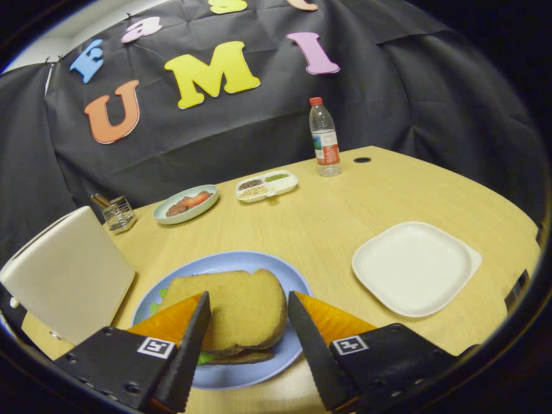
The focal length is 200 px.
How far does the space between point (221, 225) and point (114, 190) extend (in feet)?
2.33

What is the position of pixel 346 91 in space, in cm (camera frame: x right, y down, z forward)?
(34.7, -60.4, 73.2)

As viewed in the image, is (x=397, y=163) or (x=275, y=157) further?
(x=275, y=157)

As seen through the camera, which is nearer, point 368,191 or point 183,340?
point 183,340

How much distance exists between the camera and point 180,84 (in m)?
0.61

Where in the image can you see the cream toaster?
(68, 276)

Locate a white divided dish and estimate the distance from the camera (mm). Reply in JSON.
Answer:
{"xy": [267, 185], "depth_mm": 530}

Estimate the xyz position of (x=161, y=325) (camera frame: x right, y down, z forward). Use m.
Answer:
(-0.062, 0.078, 0.080)

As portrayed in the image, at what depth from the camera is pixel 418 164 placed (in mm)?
469

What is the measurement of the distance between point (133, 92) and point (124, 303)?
929 mm

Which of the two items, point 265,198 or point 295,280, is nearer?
point 295,280

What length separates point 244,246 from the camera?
0.31 metres

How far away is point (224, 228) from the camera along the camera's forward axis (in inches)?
15.28

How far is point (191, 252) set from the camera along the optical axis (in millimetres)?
320

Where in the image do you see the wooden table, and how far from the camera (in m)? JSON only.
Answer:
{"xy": [323, 220], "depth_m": 0.327}

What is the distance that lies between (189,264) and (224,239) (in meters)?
0.10

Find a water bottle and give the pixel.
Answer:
(324, 137)

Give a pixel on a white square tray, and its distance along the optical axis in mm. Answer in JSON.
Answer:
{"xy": [413, 267], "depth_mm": 173}

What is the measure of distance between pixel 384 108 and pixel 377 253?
0.91 m

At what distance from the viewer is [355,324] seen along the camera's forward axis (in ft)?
0.29

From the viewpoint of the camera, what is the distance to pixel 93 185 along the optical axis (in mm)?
658

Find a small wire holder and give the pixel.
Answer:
[119,214]

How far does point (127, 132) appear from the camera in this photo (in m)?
0.63
